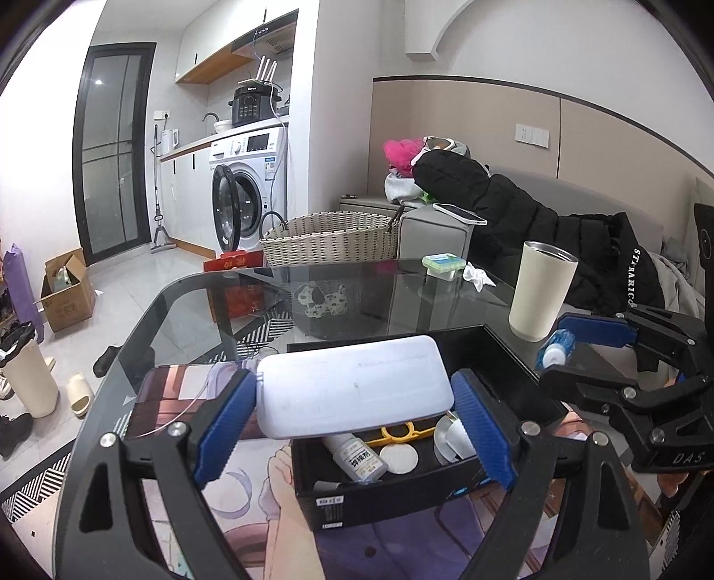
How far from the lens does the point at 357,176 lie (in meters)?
1.407

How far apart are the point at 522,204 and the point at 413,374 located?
38.18 inches

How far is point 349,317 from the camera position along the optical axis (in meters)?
0.388

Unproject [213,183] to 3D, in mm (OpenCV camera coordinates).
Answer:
(-789, -631, 1286)

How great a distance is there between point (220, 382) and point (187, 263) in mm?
1965

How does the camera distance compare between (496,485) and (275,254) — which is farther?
(275,254)

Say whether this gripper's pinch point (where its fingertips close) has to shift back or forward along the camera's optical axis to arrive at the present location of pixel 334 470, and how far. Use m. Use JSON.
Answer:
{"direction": "forward", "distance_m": 0.043}

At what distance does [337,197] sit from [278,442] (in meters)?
1.272

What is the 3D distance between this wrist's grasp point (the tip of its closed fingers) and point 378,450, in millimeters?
107

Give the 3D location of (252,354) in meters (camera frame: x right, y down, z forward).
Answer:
(-0.119, 0.067, 0.298)

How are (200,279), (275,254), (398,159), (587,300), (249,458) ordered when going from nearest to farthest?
(249,458), (200,279), (587,300), (275,254), (398,159)

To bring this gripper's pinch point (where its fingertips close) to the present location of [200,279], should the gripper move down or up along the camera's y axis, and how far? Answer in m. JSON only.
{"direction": "up", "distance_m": 0.070}

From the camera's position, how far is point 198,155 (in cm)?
151.3

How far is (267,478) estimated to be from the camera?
0.164 m

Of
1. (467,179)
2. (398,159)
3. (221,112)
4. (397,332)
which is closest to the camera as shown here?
(397,332)

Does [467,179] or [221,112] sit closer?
[467,179]

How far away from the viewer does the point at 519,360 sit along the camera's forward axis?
0.187 m

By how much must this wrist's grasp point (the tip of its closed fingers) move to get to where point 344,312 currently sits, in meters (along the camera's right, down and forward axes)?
(-0.016, -0.013, 0.272)

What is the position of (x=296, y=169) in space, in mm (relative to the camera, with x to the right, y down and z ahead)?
(-259, -560, 1097)

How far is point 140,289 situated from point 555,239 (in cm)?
216.6

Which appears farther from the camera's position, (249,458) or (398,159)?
(398,159)

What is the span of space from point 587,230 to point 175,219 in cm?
277.5

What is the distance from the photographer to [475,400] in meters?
0.091

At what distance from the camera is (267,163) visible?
1105 millimetres

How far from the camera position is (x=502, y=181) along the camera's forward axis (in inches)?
32.57

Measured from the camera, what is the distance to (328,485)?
15.0 cm

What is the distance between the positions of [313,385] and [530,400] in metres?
0.165
